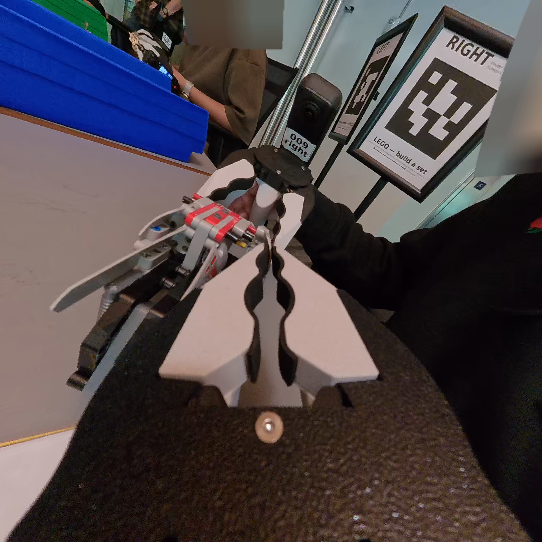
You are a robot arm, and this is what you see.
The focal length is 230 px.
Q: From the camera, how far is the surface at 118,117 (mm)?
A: approx. 347 millimeters
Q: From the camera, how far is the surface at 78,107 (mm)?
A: approx. 318 millimeters
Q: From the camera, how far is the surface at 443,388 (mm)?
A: approx. 231 millimeters
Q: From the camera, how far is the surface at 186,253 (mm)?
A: approx. 148 millimeters
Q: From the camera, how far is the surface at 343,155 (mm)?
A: approx. 2859 millimeters
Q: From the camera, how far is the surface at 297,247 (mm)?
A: approx. 1030 millimeters
